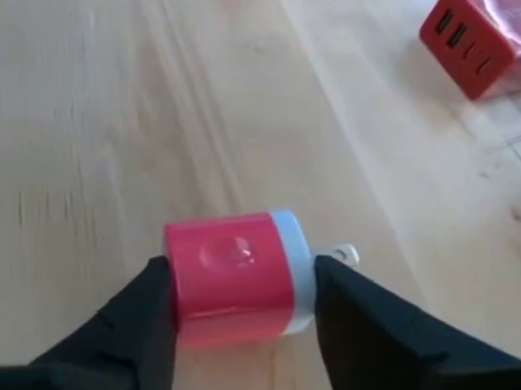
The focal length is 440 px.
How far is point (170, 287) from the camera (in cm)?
9.0
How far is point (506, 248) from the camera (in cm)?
15.1
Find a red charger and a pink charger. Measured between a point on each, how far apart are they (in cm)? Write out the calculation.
Red charger: pixel (510, 31), depth ≈ 17.3 cm
Pink charger: pixel (234, 280), depth ≈ 9.8 cm
Difference across the image ≈ 14.3 cm
Depth difference = 17.3 − 9.8 = 7.5 cm
Distance = √(difference across the image² + depth difference²) = √(14.3² + 7.5²) = 16.1 cm
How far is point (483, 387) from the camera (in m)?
0.05
